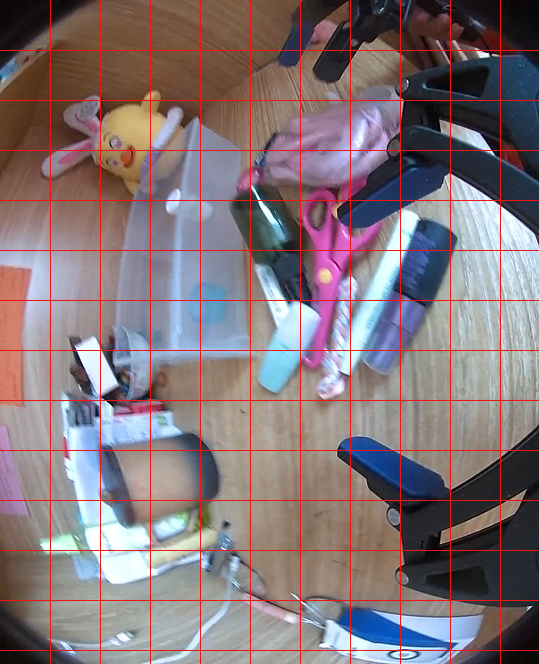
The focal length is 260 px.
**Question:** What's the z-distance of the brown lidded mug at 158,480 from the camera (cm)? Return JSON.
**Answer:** {"answer_cm": 19.0}

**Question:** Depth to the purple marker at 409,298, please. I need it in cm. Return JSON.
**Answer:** {"answer_cm": 11.7}

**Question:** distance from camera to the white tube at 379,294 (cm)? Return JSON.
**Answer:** {"answer_cm": 13.6}

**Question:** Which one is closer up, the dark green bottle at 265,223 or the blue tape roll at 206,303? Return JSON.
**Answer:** {"answer": "dark green bottle"}

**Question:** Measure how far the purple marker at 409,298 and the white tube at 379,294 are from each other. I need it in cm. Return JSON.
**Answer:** {"answer_cm": 2.1}

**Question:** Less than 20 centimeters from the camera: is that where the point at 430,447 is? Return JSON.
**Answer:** {"answer": true}

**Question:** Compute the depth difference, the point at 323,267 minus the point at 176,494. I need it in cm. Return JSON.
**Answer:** {"answer_cm": -3.6}

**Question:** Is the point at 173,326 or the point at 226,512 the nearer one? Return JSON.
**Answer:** {"answer": "point at 173,326"}

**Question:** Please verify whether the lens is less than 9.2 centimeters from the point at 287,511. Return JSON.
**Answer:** {"answer": false}

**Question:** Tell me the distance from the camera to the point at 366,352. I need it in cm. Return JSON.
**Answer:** {"answer_cm": 13.7}

